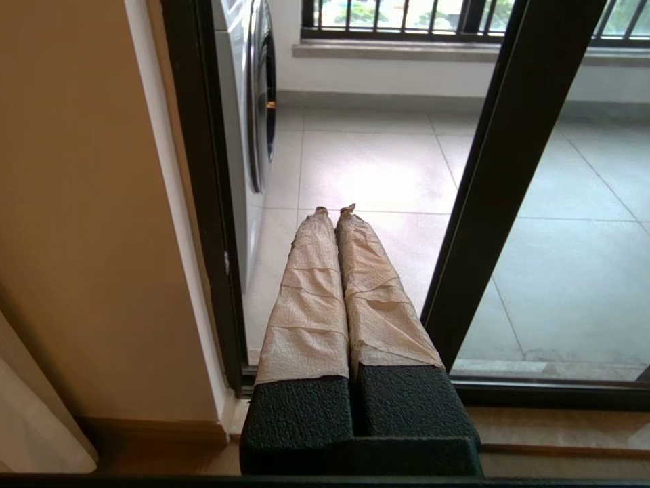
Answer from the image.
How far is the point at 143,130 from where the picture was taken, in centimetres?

52.0 centimetres

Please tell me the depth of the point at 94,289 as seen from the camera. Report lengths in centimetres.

73.1 centimetres

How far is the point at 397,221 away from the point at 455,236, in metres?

1.036 metres

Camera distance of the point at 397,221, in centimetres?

176.2 centimetres

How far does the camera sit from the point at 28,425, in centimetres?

80.9 centimetres

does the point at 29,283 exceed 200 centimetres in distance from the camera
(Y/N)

N

